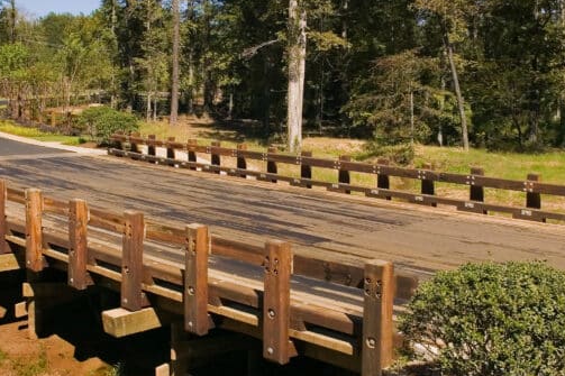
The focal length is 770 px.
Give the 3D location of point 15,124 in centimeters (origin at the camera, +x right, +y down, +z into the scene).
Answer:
(-1333, -320, 3781)

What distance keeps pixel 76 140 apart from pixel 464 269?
28.1m

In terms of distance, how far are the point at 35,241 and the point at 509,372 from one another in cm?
741

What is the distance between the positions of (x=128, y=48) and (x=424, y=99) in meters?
22.9

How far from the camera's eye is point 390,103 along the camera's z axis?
35969mm

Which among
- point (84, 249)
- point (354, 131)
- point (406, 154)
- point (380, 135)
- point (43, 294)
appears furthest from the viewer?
point (354, 131)

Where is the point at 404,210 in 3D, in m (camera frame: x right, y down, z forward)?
(2.29, 0.44, 14.84)

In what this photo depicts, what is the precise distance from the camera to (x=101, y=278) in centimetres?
988

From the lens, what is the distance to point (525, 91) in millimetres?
41564

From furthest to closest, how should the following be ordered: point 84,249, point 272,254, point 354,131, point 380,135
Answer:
point 354,131
point 380,135
point 84,249
point 272,254

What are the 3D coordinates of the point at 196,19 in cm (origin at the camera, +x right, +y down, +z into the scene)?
(-583, -1124, 5212)

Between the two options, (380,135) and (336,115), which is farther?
(336,115)

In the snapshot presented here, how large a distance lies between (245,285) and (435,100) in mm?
32011

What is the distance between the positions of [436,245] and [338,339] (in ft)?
16.0

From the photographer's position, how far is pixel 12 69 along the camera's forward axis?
1712 inches

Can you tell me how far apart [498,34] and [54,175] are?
30634 mm

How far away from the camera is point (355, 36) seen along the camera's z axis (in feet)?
144

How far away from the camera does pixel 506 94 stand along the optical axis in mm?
41145

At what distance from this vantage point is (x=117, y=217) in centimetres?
901

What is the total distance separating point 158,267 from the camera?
8571 millimetres

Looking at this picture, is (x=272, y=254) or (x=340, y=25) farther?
(x=340, y=25)

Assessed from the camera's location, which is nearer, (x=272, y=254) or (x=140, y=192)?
(x=272, y=254)

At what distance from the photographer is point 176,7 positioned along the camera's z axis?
44009 mm
